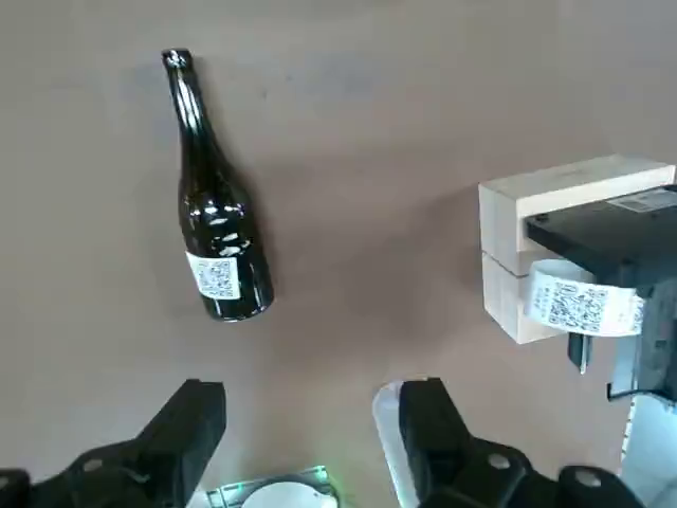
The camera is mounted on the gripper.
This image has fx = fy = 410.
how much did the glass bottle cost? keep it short can't tell from the photo
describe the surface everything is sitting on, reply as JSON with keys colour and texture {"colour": "brownish beige", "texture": "smooth, plain"}
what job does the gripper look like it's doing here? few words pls probably picking or handling QR-labelled items
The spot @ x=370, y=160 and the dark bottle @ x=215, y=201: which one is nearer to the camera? The dark bottle
